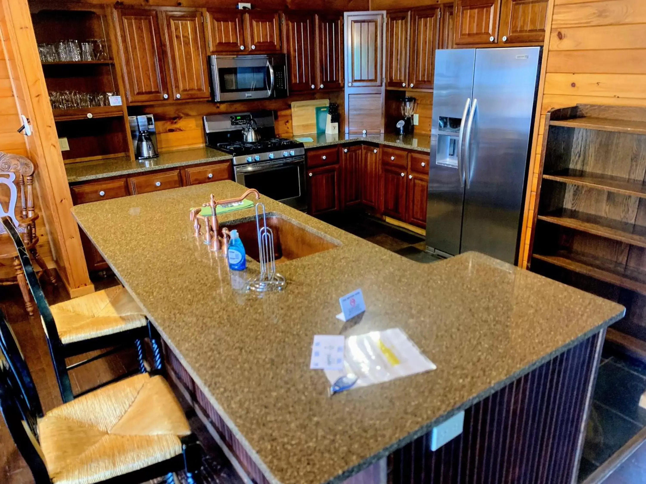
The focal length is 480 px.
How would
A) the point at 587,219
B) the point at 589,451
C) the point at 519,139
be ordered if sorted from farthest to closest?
the point at 519,139, the point at 587,219, the point at 589,451

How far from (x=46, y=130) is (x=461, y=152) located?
113 inches

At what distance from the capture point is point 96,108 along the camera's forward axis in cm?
370

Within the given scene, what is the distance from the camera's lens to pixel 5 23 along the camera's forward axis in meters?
3.07

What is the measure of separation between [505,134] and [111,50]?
3010 mm

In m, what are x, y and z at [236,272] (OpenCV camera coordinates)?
(-0.33, 0.11, 1.81)

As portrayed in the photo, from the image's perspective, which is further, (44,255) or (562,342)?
(44,255)

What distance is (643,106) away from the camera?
2.39 meters

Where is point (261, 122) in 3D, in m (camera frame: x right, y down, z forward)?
(-0.62, -1.20, 4.84)

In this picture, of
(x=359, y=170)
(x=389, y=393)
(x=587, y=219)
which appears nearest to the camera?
(x=389, y=393)

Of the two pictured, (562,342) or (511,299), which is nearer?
(562,342)

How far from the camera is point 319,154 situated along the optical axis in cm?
464

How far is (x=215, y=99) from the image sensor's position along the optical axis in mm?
4254

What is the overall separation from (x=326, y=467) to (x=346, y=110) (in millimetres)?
4421

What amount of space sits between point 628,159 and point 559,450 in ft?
5.51

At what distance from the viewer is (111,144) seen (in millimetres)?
4094

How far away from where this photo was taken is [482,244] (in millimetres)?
3764

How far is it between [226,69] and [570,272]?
10.3ft

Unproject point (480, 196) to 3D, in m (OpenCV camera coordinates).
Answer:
(1.20, -0.35, 3.68)

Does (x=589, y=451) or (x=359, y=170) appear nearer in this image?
(x=589, y=451)

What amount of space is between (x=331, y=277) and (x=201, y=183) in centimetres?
230

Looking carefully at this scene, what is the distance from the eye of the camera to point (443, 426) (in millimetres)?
1178

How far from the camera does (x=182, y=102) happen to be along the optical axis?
13.6 ft
